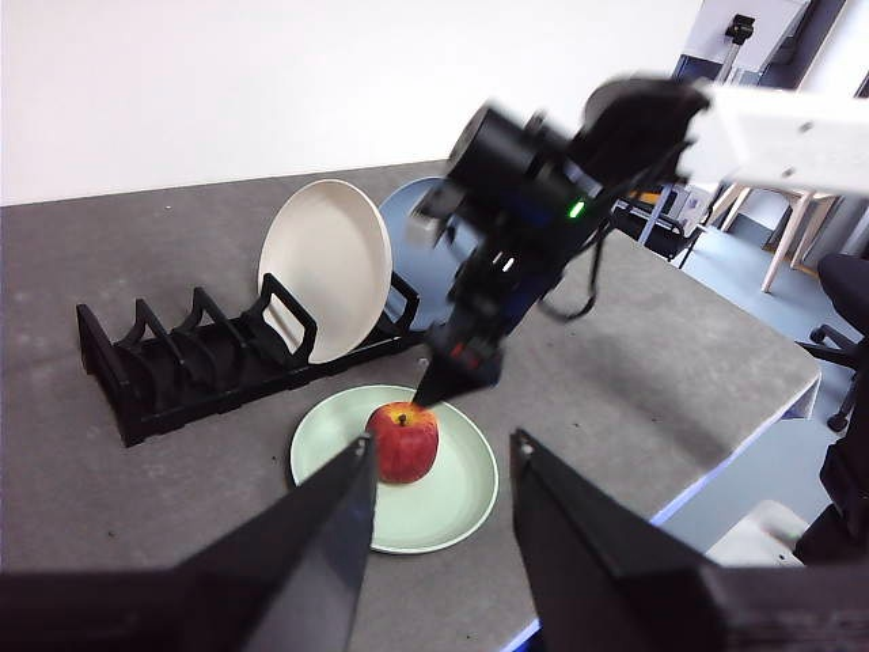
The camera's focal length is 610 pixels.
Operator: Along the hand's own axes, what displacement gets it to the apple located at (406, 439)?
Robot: The gripper should go 0.035 m left, 0.220 m down and 0.382 m forward.
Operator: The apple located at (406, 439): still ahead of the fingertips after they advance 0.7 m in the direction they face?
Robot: no
